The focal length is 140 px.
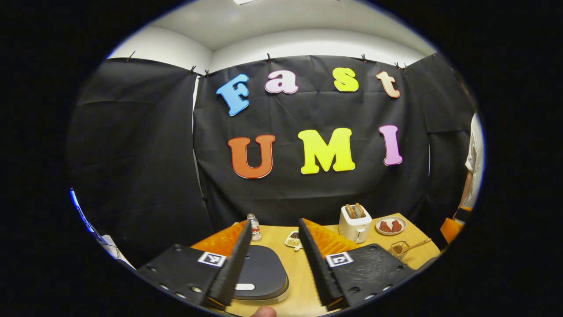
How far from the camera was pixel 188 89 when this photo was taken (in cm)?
78.5

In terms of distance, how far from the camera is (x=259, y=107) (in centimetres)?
85.5

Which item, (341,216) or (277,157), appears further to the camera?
(277,157)

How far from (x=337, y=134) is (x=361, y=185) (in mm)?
387

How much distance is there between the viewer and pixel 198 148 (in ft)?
2.986

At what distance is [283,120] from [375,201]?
2.764 feet

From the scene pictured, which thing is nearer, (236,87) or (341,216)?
(341,216)

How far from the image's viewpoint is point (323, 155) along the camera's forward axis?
2.656 ft

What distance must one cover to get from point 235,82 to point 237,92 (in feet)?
0.361

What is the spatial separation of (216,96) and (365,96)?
1.072 meters

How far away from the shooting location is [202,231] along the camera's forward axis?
80.5 centimetres

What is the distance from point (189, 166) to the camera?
83.1cm

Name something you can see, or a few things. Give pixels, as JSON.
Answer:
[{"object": "wire strainer", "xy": [398, 249]}, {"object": "light wooden table", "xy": [292, 281]}, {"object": "slim wooden spoon", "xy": [415, 244]}]

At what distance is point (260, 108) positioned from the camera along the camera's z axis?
0.855m

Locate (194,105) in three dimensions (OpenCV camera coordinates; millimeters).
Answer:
(-707, -504, 905)

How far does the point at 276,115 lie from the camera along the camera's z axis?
84.2 cm

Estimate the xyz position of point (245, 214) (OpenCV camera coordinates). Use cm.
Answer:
(-24.1, 42.3, 86.6)

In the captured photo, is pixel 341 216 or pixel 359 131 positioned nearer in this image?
pixel 341 216
